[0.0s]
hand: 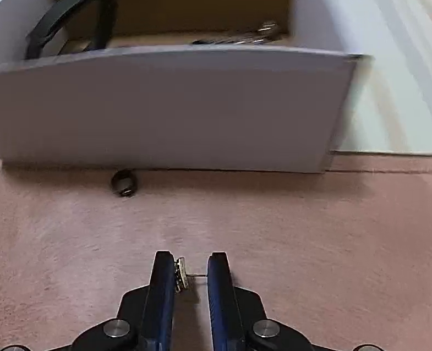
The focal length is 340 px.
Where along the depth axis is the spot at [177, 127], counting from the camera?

137 mm.

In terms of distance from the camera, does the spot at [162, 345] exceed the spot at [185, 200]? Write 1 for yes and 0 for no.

0

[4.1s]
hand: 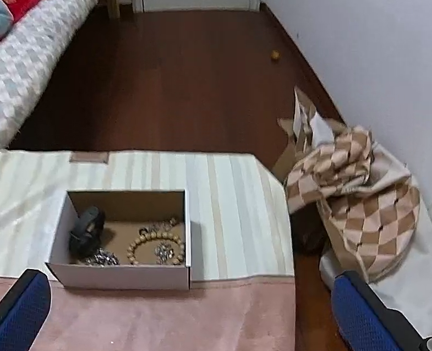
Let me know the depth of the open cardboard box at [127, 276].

396 mm.

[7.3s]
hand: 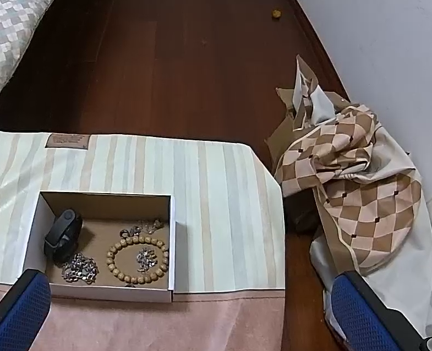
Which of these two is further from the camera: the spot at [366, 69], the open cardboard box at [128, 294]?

The spot at [366, 69].

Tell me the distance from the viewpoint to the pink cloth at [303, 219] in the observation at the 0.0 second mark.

146 mm.

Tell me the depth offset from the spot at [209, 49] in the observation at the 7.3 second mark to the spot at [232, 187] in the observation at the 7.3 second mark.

-917 mm.

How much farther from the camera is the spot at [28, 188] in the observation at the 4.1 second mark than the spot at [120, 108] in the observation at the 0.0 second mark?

401 mm.

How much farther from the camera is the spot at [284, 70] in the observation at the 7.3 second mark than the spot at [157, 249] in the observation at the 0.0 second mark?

1257 mm.

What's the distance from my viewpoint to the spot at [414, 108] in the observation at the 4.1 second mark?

855 mm.

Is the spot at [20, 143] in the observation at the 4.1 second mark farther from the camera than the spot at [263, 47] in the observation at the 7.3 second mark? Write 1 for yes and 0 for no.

0

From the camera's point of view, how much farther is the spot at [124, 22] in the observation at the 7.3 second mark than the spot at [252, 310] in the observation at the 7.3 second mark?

1078 mm.

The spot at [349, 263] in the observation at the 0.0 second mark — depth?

134 mm.

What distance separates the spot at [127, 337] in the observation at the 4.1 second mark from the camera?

385 mm.

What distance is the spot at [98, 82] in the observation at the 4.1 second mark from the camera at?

1573 mm.

